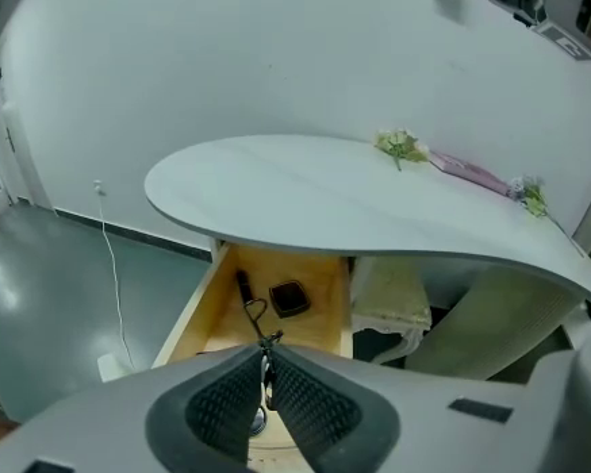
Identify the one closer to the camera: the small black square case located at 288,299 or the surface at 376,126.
The small black square case located at 288,299.
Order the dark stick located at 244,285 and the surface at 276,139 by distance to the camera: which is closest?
The dark stick located at 244,285.
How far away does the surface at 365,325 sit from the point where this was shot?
550 mm.
